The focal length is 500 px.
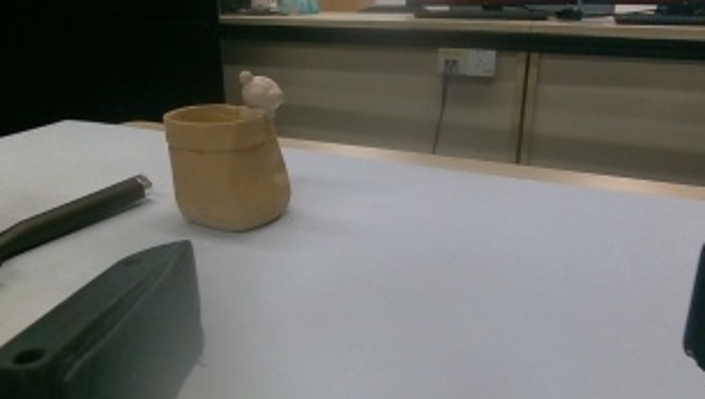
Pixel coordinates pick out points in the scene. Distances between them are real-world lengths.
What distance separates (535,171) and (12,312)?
47.1 centimetres

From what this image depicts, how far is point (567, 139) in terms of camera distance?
1.452 m

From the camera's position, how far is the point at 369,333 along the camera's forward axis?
0.822ft

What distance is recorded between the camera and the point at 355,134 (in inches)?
67.27

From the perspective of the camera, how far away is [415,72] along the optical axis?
1.547 m

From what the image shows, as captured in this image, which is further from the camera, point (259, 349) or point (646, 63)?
point (646, 63)

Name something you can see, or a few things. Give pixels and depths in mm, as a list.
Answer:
- cup (229, 171): 348 mm

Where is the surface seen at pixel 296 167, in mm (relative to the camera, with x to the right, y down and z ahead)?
(-53, -31, 493)

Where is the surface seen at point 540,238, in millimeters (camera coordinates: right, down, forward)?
(130, 27, 334)

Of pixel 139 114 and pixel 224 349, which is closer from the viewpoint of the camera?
pixel 224 349

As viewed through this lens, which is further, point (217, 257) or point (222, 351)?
point (217, 257)

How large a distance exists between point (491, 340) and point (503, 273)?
6.6cm

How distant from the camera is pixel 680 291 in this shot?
0.267 metres

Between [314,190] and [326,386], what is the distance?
0.237 m

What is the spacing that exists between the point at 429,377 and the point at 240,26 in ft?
5.314

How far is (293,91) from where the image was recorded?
1.742 metres

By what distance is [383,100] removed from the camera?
1.623 meters

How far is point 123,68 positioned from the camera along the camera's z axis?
54.79 inches
